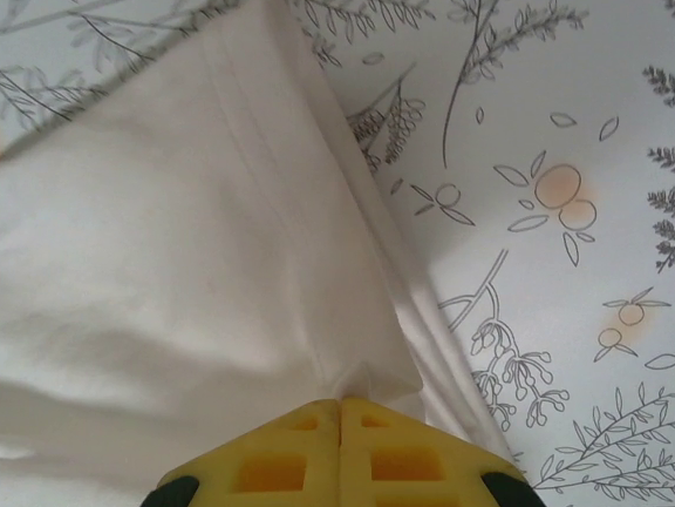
Distance (the spot at pixel (164, 82), the cloth at (166, 284)) (m): 0.061
depth of the cloth at (166, 284) (m): 0.142
farthest of the spot at pixel (376, 66) and the spot at pixel (29, 423): spot at pixel (29, 423)
